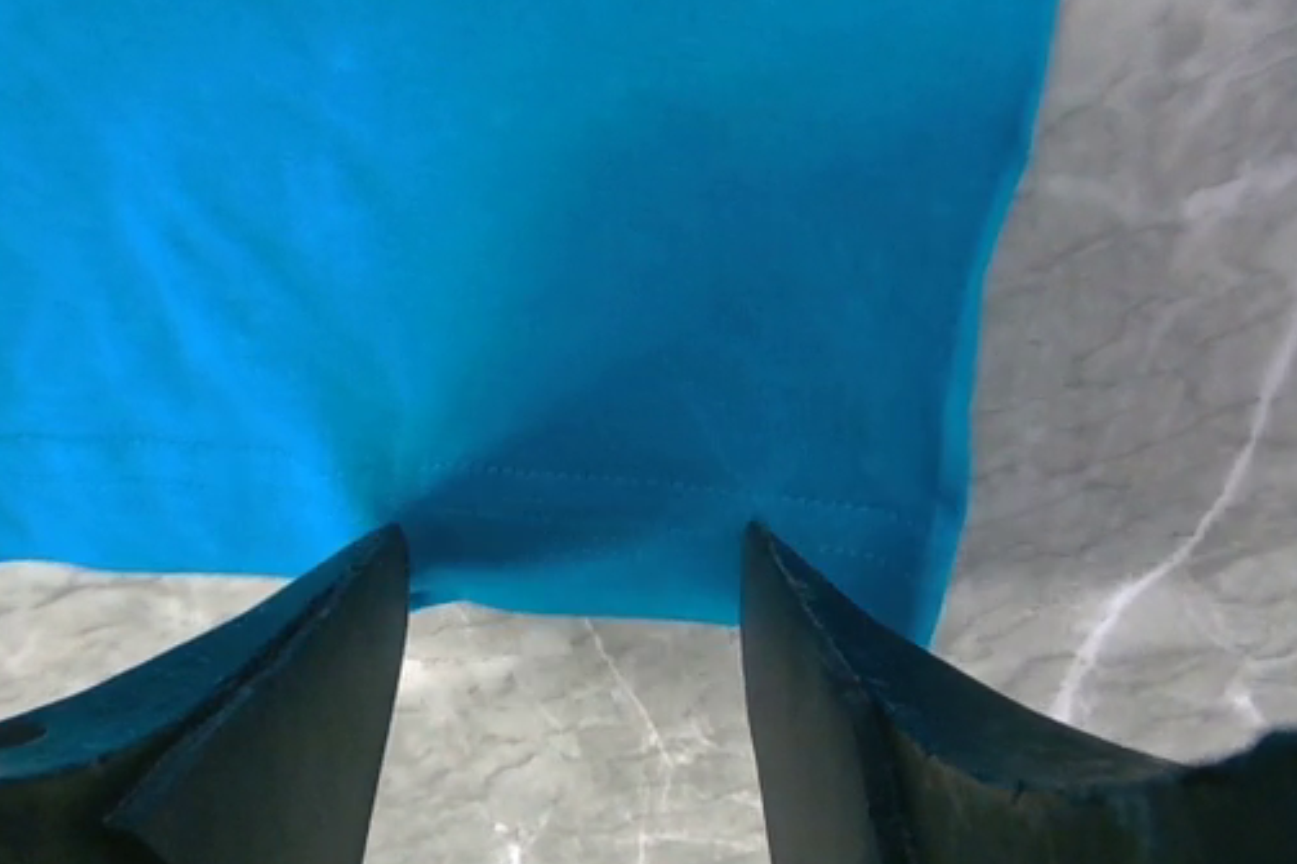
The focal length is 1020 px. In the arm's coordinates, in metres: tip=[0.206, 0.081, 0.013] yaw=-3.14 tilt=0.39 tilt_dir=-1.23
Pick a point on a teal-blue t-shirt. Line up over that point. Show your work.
Teal-blue t-shirt: at (256, 192)
Going straight down, the gripper lands at: (576, 538)
Gap right in the picture ≈ -0.041 m
Gap up in the picture ≈ 0.052 m
Picture right, in the arm's axes = (cos(yaw), sin(yaw)) = (cos(-3.14), sin(-3.14)) = (-1.000, -0.002)
Picture up, in the arm's axes = (-sin(yaw), cos(yaw)) = (0.002, -1.000)
Move = gap right × picture right + gap up × picture up = -0.041 × (-1.000, -0.002) + 0.052 × (0.002, -1.000) = (0.041, -0.052) m
Goal = tip + move = (0.206, 0.081) + (0.041, -0.052) = (0.247, 0.029) m
Length of the move = √(0.041² + (-0.052)²) = 0.066 m
Lined up before the move (within 0.02 m)? 0.066 ≥ 0.02, so no
